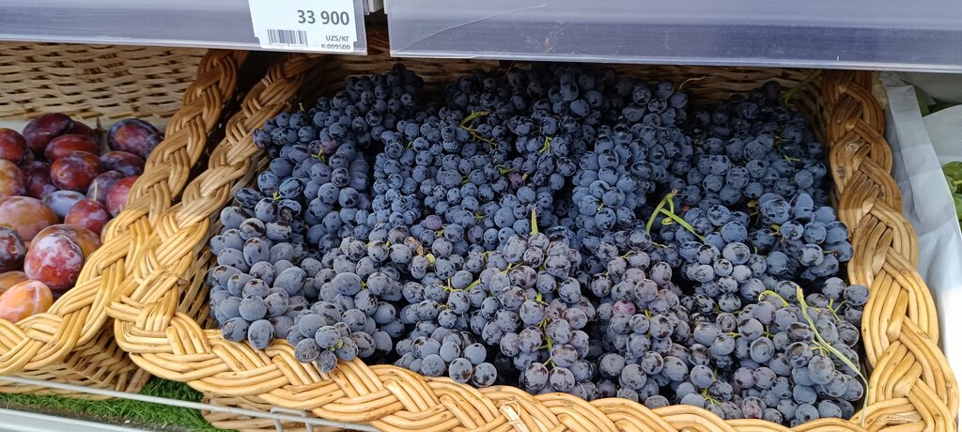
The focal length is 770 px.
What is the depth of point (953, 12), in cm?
38.0
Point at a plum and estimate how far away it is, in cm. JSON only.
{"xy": [74, 235], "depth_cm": 60.2}
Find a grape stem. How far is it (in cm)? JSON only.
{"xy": [832, 348], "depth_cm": 45.5}
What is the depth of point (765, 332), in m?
0.480
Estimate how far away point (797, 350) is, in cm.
45.6
